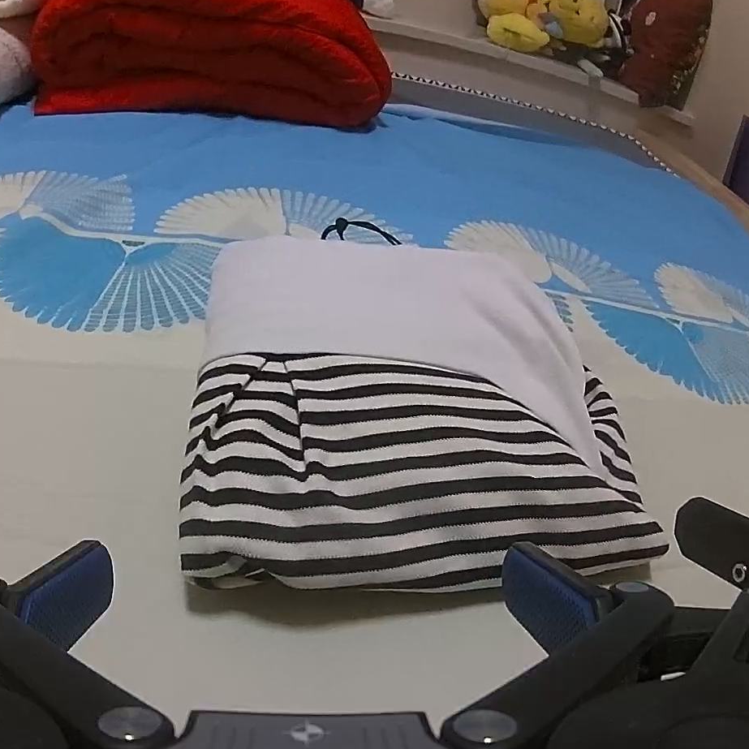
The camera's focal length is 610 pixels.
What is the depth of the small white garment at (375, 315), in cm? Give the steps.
Actual span ≈ 26.8 cm
Edge pixels: (213, 271), (584, 374)
Apparent span = sqrt((584 - 213)^2 + (374 - 271)^2) = 385 px
Depth = focal length * actual span / apparent span = 610 * 26.8 / 385 = 42.5 cm
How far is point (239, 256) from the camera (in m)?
0.414
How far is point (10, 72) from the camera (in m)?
0.761
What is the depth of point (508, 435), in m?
0.320
